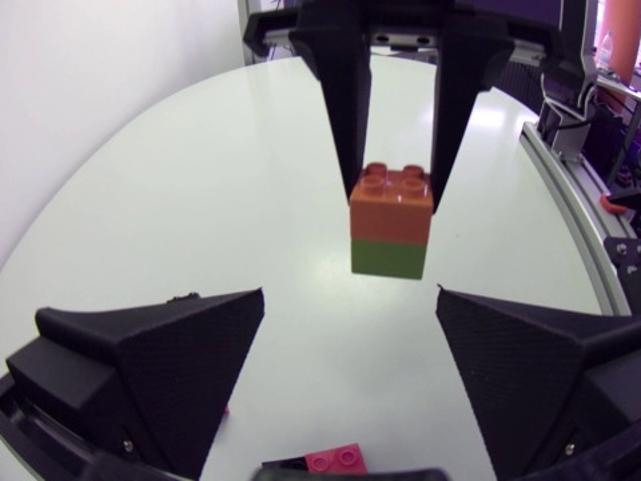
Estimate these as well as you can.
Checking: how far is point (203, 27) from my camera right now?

The camera sees point (203, 27) at a depth of 82.5 centimeters.

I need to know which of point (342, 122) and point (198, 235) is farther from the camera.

Ranking point (342, 122) and point (198, 235) by depth, the farther comes out as point (198, 235).

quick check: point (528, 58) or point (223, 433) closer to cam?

Looking at point (528, 58) and point (223, 433), what sits nearer the lens is point (528, 58).

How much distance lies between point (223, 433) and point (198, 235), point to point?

The Euclidean distance from point (223, 433) to point (198, 235) measures 21.4 centimeters.

